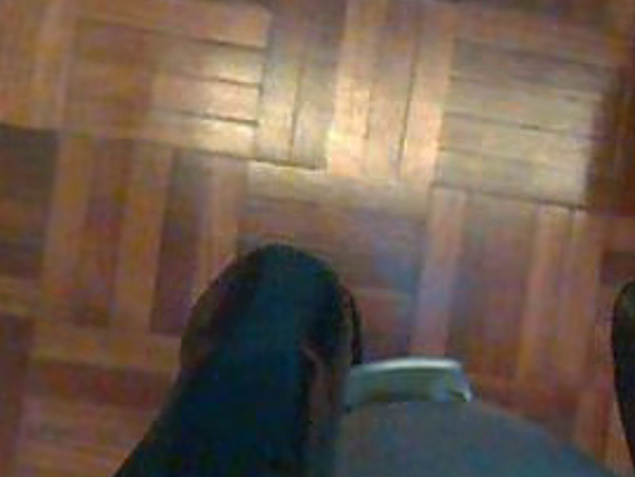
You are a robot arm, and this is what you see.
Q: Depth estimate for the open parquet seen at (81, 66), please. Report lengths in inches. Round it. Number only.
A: 25
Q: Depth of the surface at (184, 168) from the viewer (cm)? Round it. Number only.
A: 63
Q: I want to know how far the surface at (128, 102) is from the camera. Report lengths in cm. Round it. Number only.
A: 63
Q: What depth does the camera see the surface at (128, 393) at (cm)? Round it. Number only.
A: 63
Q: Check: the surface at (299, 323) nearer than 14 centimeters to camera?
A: yep
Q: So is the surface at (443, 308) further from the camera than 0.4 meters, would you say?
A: yep
